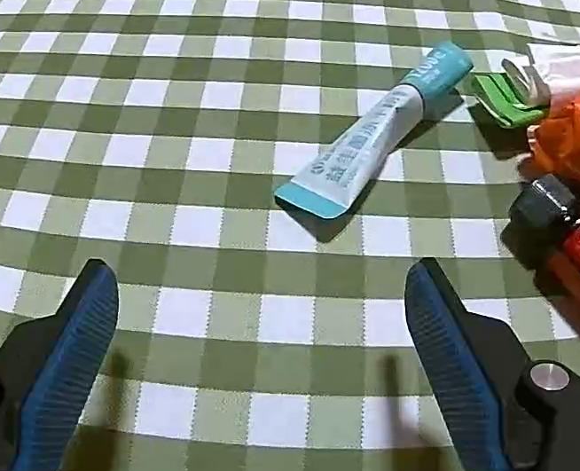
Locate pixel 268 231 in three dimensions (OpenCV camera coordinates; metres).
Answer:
(-0.007, -0.001, 0.167)

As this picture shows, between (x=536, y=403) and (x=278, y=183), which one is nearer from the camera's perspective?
(x=536, y=403)

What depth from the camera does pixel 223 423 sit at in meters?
0.135

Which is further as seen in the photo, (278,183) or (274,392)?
(278,183)

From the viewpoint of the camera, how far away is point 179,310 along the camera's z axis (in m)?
0.152

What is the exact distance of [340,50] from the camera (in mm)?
215

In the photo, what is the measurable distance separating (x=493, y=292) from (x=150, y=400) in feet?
0.337

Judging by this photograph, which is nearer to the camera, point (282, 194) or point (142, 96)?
point (282, 194)

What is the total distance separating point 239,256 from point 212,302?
17mm

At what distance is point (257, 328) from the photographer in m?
0.150

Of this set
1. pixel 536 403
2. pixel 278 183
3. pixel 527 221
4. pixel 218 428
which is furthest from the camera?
pixel 278 183

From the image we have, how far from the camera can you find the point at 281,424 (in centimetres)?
13.6

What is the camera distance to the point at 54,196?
0.169m

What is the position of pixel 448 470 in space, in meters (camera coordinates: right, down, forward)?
(0.041, 0.063, 0.130)

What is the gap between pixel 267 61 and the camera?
210mm

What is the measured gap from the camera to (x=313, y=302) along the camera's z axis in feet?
0.511

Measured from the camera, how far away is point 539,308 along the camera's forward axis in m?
0.155

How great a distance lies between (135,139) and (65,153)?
1.02 inches

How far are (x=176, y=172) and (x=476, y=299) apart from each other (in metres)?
0.104

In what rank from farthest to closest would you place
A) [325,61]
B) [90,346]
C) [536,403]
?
1. [325,61]
2. [90,346]
3. [536,403]

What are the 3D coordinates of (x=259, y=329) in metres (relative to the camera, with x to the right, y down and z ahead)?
(-0.008, 0.026, 0.150)

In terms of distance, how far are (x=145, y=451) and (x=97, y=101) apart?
129 mm
